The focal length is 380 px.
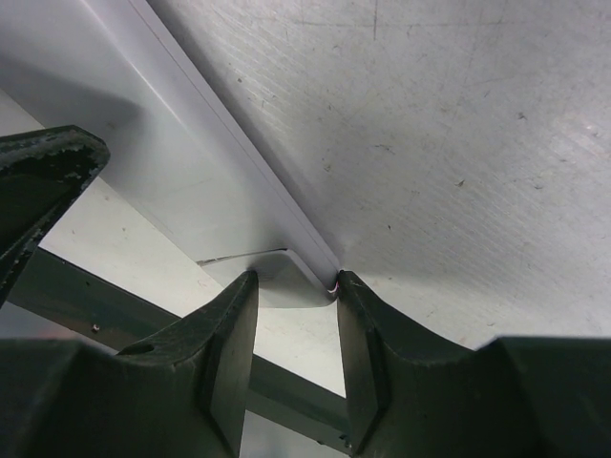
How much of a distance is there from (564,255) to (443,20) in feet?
0.28

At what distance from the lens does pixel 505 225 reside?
0.12 metres

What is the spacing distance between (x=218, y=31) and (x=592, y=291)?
143mm

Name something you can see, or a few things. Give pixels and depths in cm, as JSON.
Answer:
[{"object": "back cover", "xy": [278, 277], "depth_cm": 14.4}]

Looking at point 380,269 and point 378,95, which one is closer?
point 378,95

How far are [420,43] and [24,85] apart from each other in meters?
0.10

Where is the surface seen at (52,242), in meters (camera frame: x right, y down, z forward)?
(-0.147, 0.009, 0.219)

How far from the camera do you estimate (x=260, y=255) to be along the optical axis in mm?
136

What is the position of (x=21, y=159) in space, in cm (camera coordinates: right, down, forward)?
(-5.6, -1.3, 7.4)

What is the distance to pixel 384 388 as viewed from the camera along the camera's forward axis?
61mm

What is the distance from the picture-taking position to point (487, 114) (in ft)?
0.30

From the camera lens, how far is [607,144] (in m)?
0.09

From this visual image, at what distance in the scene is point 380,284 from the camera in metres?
0.16

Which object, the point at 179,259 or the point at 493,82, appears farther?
the point at 179,259

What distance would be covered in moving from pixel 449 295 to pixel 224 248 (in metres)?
0.09

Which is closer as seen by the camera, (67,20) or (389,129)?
(67,20)

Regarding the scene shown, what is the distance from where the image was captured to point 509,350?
0.03 meters

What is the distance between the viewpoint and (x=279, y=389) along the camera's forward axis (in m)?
0.30
